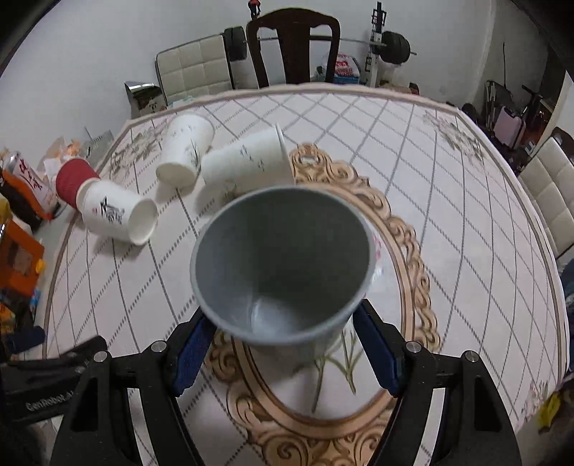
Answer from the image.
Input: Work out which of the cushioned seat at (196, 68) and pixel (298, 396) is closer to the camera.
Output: pixel (298, 396)
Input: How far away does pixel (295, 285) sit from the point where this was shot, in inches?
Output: roughly 5.6 in
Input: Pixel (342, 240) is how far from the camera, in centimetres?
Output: roughly 10.7 cm
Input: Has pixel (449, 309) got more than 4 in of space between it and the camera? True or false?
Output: true
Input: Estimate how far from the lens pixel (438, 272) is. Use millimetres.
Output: roughly 187 mm
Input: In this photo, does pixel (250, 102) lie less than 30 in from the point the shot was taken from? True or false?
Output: true
